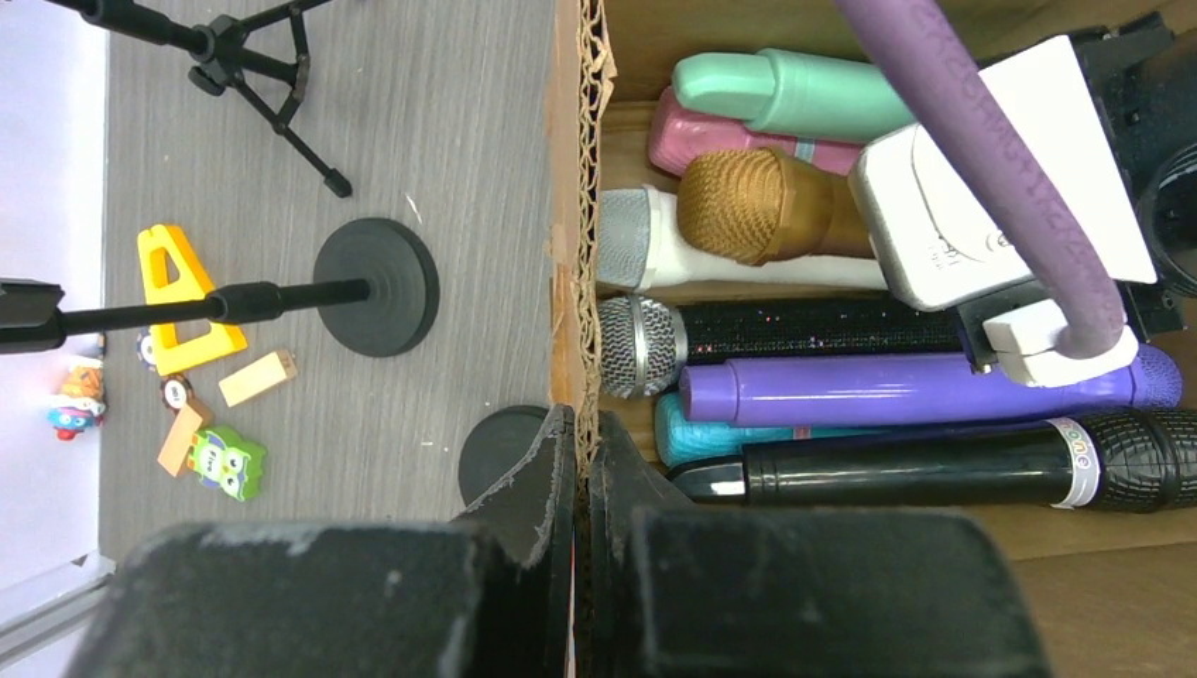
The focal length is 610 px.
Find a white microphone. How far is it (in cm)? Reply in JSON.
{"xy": [645, 254], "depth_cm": 27.1}
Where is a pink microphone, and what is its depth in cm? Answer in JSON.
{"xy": [688, 133], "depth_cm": 25.9}
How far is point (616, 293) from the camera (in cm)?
29.7
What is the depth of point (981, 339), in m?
0.138
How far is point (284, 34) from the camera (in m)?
0.477
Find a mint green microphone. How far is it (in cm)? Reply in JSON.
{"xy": [803, 95], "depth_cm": 24.3}
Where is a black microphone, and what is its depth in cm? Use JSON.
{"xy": [1107, 459], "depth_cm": 24.4}
